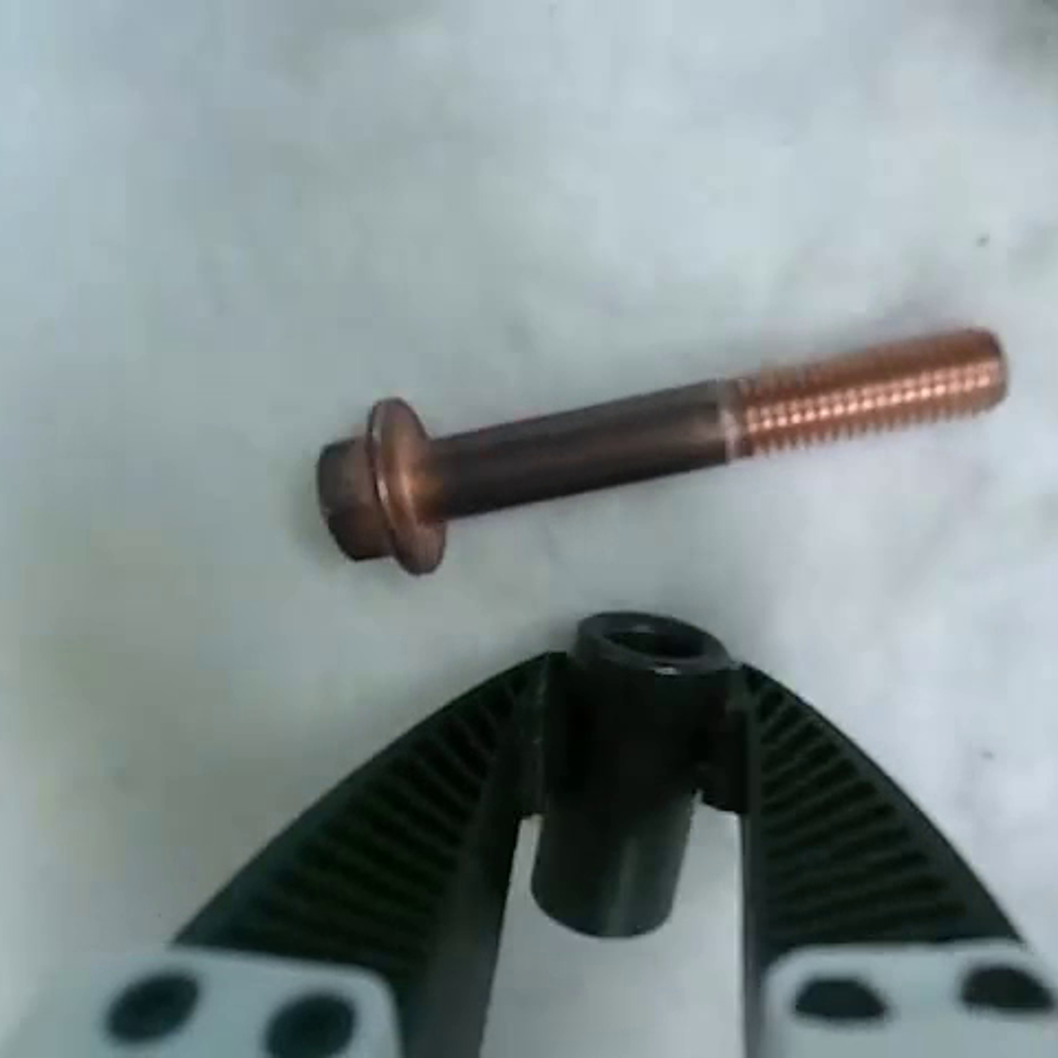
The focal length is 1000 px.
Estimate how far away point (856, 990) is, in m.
0.075
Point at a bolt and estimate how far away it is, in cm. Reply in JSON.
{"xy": [653, 441], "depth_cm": 10.9}
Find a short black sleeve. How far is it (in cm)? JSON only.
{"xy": [624, 772], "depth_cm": 11.3}
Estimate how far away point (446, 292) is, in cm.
12.2
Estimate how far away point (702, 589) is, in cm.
12.1
